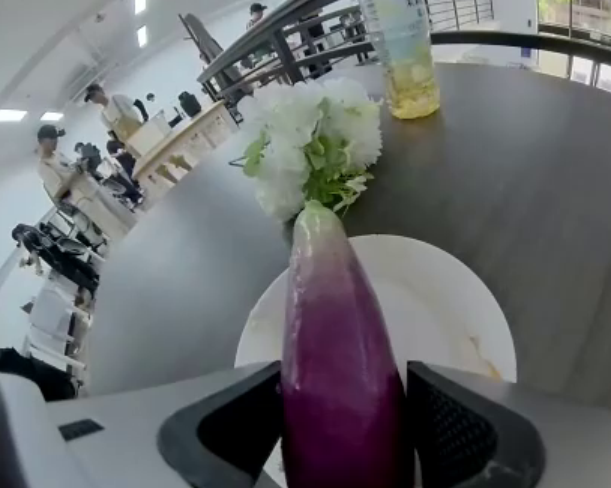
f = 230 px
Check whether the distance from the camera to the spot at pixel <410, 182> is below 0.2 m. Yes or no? Yes
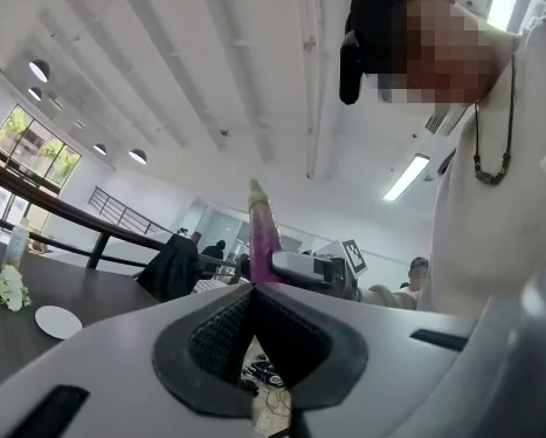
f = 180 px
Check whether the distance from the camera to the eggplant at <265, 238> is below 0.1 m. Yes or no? No
